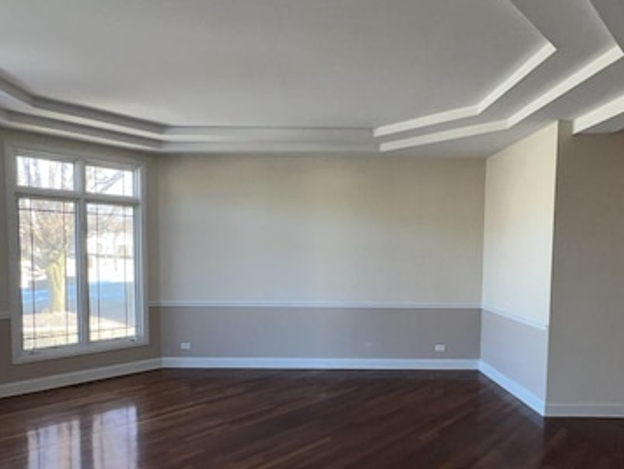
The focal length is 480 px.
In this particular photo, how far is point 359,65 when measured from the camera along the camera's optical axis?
369 cm

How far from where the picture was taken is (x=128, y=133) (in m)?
5.54

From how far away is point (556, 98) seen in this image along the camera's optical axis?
3787mm

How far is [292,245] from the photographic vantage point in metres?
6.23

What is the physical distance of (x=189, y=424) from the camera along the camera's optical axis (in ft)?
13.5

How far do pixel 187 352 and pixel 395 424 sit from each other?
3.17 metres

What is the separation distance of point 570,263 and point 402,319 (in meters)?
2.32

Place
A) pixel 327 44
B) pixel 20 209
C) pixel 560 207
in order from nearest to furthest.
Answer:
pixel 327 44 < pixel 560 207 < pixel 20 209

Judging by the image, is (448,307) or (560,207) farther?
(448,307)

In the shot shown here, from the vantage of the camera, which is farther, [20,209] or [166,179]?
[166,179]

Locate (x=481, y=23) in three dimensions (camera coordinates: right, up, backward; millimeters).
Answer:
(999, 1214, -2960)

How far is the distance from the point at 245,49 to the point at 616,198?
3458 mm

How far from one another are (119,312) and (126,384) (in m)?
0.93

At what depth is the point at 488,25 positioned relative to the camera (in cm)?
297

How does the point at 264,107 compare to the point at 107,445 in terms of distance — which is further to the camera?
the point at 264,107

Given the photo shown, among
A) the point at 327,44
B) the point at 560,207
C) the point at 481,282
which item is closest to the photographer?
the point at 327,44

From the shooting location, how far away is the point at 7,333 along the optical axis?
4.98 metres

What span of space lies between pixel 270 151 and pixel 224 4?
10.3 ft

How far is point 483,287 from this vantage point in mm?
6070

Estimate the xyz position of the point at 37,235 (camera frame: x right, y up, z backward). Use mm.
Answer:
(-2987, -42, -5280)

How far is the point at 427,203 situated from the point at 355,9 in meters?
3.68

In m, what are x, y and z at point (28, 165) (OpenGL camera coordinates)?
(-3.04, 0.71, -5.29)

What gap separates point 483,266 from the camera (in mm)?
6100
